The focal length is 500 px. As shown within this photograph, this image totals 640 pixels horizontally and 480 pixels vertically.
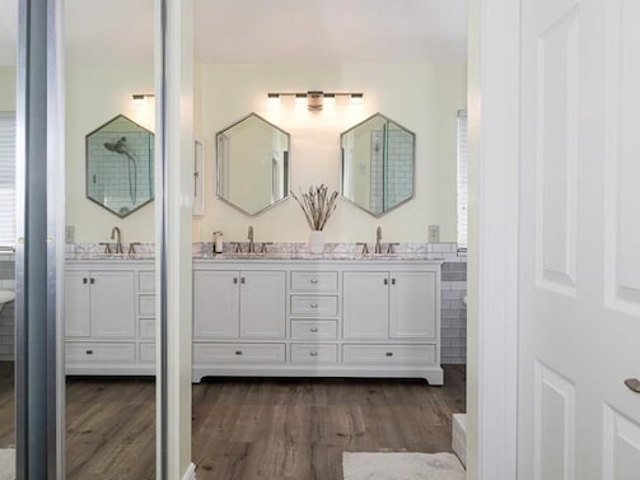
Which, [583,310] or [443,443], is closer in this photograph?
[583,310]

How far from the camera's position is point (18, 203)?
109cm

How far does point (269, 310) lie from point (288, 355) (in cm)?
36

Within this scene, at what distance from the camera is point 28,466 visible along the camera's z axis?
1.17m

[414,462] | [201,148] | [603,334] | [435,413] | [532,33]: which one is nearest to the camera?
[603,334]

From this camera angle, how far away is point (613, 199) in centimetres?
101

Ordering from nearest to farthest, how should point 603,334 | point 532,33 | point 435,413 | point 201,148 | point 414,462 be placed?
point 603,334 < point 532,33 < point 414,462 < point 435,413 < point 201,148

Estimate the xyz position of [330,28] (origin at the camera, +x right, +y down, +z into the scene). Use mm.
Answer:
(67, -1416, 3312)

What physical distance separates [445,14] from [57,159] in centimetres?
269

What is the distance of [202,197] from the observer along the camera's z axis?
4.01m

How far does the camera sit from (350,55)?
3.82 metres

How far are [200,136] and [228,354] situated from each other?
174 centimetres

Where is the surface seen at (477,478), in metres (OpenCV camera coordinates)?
(0.45, 0.68, 1.46)

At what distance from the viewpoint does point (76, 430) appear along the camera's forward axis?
1.38m

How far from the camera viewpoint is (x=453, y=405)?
324cm

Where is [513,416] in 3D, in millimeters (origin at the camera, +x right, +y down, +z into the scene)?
(538, 492, 1422)

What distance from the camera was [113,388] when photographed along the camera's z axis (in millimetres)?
1573

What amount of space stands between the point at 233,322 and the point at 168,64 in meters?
2.13

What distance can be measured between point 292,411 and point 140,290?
163 cm

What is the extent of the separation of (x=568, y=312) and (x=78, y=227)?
127 cm

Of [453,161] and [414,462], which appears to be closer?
[414,462]

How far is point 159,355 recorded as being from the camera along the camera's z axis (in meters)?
1.88

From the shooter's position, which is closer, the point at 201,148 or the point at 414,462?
the point at 414,462
